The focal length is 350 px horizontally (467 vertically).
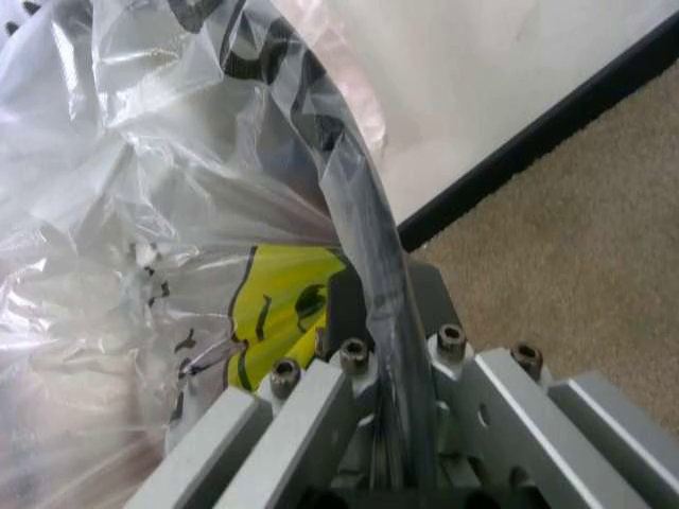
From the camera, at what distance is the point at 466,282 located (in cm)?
48.1

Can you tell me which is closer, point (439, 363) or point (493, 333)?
point (439, 363)

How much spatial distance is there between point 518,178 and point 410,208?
157mm

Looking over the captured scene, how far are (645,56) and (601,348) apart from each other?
0.287 m

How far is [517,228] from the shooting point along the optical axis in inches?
18.40

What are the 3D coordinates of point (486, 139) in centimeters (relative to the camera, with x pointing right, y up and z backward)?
(20.1, 11.8, -46.4)

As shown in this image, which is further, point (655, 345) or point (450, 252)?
point (450, 252)

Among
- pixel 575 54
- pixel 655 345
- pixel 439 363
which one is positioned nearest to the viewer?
pixel 439 363

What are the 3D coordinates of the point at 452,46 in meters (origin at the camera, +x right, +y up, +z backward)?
(0.131, 0.179, -0.390)

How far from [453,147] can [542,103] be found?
4.70 inches

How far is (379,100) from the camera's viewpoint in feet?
1.352

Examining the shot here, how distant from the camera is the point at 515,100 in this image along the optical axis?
43.8cm

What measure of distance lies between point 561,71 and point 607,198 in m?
0.131

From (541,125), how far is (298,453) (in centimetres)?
51.2

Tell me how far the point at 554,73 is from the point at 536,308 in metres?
0.221

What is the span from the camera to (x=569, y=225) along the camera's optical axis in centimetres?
42.9

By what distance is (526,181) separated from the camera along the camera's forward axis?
485 millimetres

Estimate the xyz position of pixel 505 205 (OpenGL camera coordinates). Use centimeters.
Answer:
(24.1, 5.5, -49.2)

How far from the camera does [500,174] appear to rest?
0.494 metres

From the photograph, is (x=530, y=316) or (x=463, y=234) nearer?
(x=530, y=316)

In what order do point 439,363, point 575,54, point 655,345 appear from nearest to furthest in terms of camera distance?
1. point 439,363
2. point 655,345
3. point 575,54

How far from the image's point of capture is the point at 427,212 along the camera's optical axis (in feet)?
1.685

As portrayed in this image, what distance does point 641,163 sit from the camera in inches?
16.10
